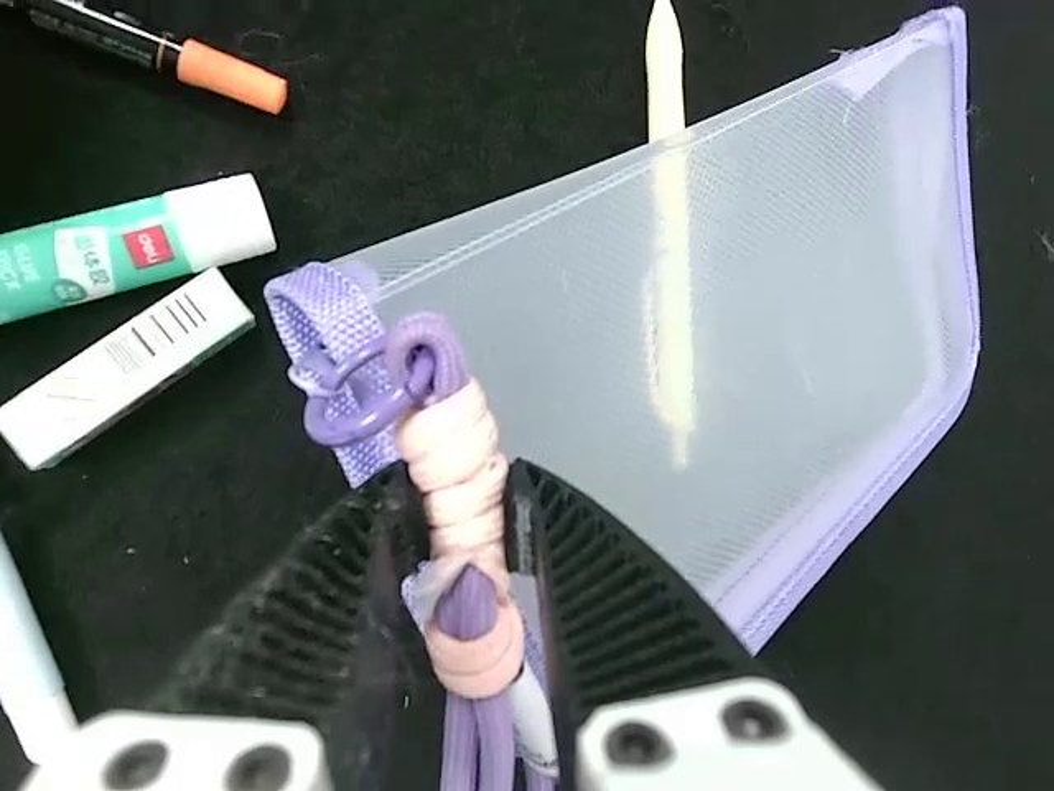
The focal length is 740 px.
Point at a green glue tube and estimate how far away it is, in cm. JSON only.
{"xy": [89, 256], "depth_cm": 17.1}
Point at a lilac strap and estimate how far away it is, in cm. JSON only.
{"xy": [323, 313], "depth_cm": 12.6}
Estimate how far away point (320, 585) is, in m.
0.093
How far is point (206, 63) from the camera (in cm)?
19.3
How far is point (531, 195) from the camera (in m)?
0.220
